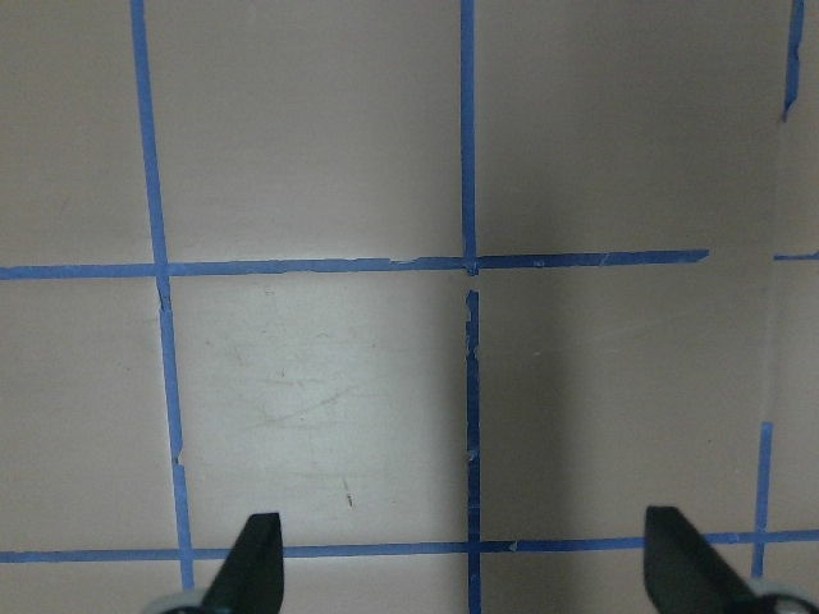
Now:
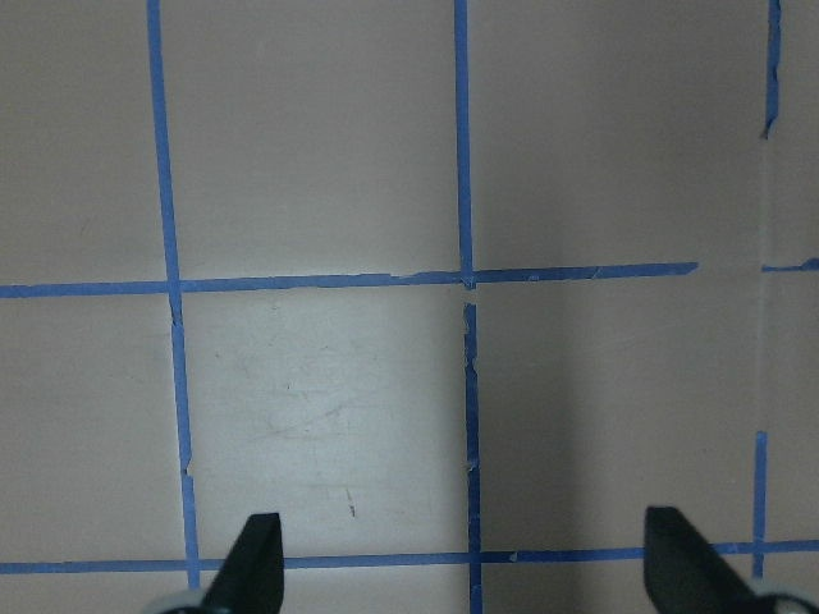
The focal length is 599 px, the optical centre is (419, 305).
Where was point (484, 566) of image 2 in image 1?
[483, 555]
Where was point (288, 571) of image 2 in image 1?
[286, 562]
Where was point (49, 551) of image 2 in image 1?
[36, 541]
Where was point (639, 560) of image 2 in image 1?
[639, 551]
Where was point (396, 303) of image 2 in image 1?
[395, 289]
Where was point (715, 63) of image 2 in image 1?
[736, 39]
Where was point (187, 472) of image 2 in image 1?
[178, 461]
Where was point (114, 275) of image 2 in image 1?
[98, 258]
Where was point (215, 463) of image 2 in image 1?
[207, 452]
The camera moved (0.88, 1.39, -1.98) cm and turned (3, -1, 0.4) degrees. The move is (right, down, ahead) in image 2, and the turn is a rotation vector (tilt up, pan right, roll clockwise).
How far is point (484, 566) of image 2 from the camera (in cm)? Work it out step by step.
Match in image 1: (483, 555)
Lens distortion: small
Without the rotation = (483, 555) rotated by (-3, 1, -0.4) degrees = (497, 593)
Parallax in y = 593 - 566 = 27 px
Pixels from centre = 593 - 305 = 288 px
Depth = (focal length * move down - pixels from centre * move ahead) / parallax = (599 * 1.39 - 288 * (-1.98)) / 27 = (832.61 - (-570.24)) / 27 = 1402.85 / 27 = 52.0 cm
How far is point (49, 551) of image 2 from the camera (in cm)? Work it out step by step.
Match in image 1: (36, 541)
Lens distortion: small
Without the rotation = (36, 541) rotated by (-3, 1, -0.4) degrees = (44, 578)
Parallax in y = 578 - 551 = 27 px
Pixels from centre = 578 - 305 = 273 px
Depth = (focal length * move down - pixels from centre * move ahead) / parallax = (599 * 1.39 - 273 * (-1.98)) / 27 = (832.61 - (-540.54)) / 27 = 1373.15 / 27 = 50.9 cm
